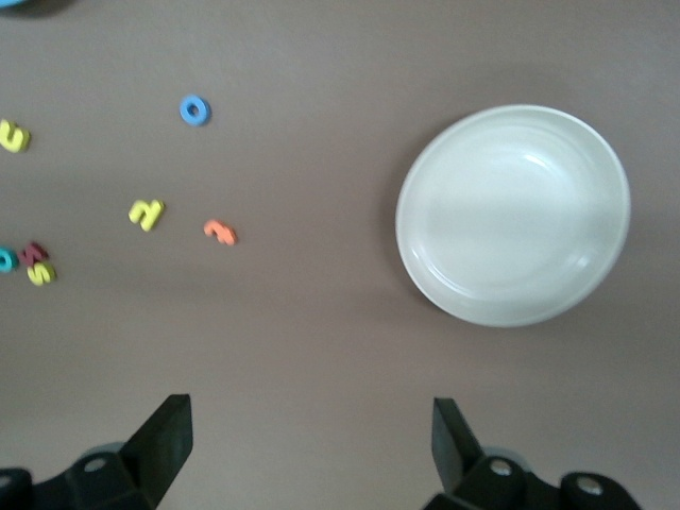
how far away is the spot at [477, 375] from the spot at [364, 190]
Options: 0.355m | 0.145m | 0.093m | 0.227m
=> 0.227m
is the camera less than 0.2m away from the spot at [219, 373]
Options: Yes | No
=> No
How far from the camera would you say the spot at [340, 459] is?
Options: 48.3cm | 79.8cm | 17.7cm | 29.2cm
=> 48.3cm
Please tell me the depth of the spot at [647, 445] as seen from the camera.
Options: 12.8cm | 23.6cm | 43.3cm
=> 43.3cm
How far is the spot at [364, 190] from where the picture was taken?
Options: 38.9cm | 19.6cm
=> 38.9cm
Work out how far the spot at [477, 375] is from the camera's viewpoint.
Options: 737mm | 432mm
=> 432mm
